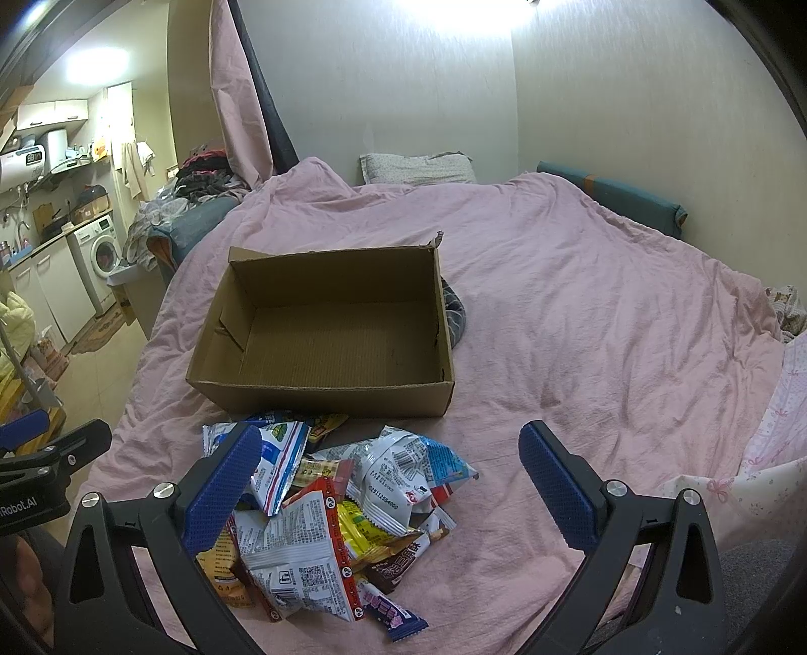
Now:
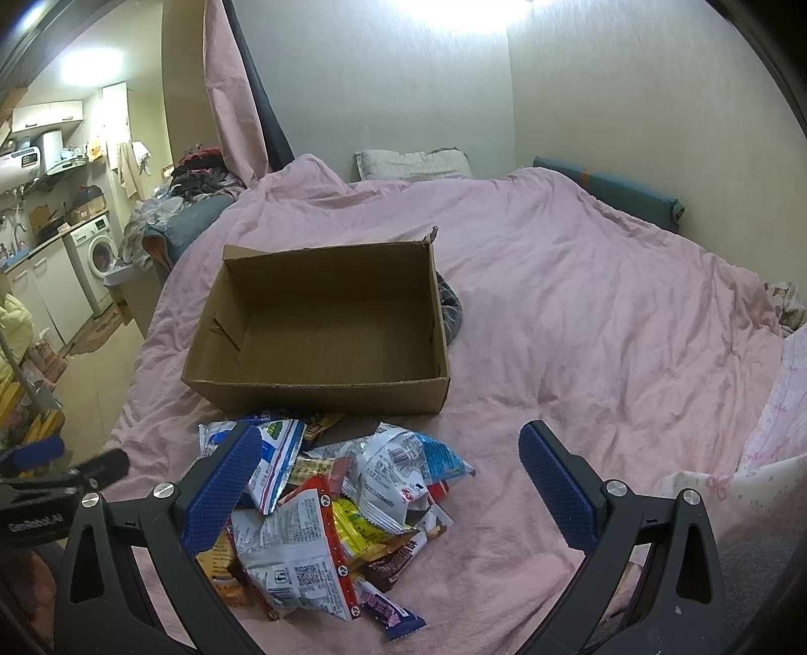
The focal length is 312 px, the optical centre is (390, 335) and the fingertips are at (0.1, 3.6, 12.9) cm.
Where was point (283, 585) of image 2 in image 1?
[287, 586]
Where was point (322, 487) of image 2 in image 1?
[327, 489]
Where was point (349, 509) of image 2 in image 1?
[353, 511]
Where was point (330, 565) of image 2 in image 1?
[334, 566]
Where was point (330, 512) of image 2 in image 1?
[335, 513]
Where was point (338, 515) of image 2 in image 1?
[342, 517]
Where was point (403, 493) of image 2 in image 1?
[407, 495]
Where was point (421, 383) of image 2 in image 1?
[425, 386]
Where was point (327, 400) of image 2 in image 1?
[331, 403]
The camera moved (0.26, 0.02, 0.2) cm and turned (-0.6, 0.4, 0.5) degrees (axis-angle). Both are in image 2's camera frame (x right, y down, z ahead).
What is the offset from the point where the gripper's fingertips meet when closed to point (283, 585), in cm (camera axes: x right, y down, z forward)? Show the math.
Same point in image 1: (287, 586)
Lens distortion: too large to triangulate
Depth by eye ≈ 13.3 cm
Right of the camera ≈ -6.4 cm
Down from the camera ≈ 15.0 cm
Offset = (right, down, depth) − fingertips = (-6.4, 15.0, 13.3) − (0.1, 3.6, 12.9) = (-6.5, 11.4, 0.4) cm
Between the fingers? no
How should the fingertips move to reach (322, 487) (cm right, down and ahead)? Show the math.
Same point in image 1: (327, 489)
Lens distortion: too large to triangulate
Depth by eye ≈ 17.8 cm
Right of the camera ≈ -4.3 cm
Down from the camera ≈ 9.7 cm
Offset = (right, down, depth) − fingertips = (-4.3, 9.7, 17.8) − (0.1, 3.6, 12.9) = (-4.4, 6.1, 4.9) cm
Between the fingers? no
